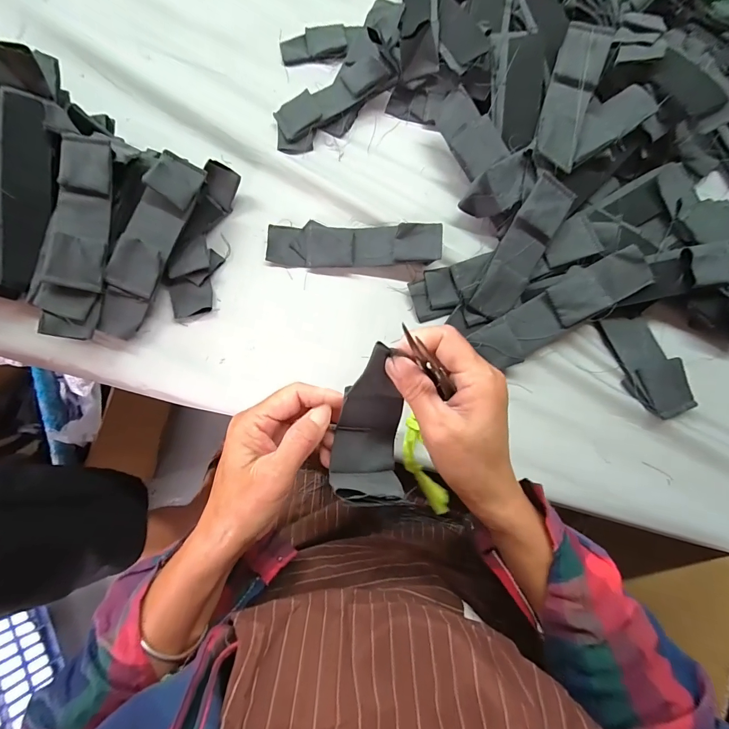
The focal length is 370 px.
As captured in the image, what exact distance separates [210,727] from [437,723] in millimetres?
109

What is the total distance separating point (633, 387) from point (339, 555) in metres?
0.338

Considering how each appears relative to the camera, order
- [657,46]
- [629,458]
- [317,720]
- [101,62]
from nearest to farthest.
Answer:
[317,720] → [629,458] → [657,46] → [101,62]

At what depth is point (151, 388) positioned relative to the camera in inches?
15.61

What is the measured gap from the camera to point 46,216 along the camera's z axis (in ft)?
1.230

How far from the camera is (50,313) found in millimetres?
361

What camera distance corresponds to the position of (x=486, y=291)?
1.244 ft

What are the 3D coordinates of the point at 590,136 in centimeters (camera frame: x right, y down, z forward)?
(24.1, -24.4, 39.0)

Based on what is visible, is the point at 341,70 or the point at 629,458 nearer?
the point at 629,458

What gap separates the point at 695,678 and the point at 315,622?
0.260 meters

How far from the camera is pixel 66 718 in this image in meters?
0.224

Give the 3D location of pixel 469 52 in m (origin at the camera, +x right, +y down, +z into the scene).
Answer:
(0.119, -0.352, 0.415)

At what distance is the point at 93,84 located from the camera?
0.498 metres

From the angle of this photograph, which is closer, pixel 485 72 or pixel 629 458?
pixel 629 458

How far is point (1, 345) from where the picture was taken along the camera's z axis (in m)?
0.405

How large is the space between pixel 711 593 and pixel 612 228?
0.367 meters

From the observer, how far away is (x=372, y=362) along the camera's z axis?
0.231 meters

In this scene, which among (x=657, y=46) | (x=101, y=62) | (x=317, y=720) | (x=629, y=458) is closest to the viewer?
(x=317, y=720)

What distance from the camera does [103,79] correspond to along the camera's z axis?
1.649 feet

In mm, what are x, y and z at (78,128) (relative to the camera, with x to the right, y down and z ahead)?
(-300, -248, 391)

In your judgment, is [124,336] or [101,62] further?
[101,62]

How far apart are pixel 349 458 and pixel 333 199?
1.052 feet

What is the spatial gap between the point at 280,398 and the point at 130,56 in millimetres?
578
